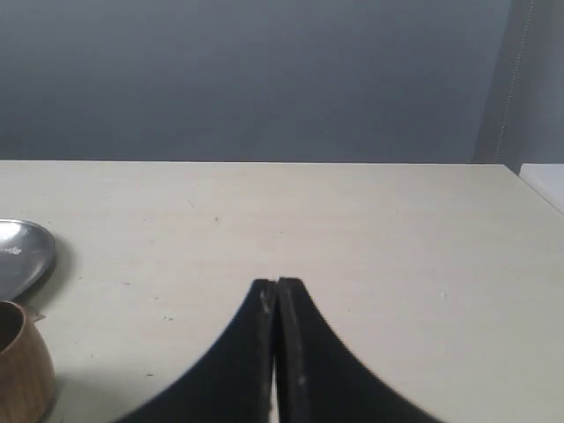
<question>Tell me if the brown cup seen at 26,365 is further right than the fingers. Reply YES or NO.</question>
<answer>NO</answer>
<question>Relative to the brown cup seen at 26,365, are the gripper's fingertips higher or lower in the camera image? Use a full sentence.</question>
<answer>The gripper's fingertips are higher in the camera image.</answer>
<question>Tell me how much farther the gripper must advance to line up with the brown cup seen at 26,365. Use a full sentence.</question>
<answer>In the gripper's forward direction, the gap from the tips to the brown cup seen at 26,365 measures 11.7cm.</answer>
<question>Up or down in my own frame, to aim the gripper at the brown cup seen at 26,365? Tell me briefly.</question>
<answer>The gripper should go down.</answer>
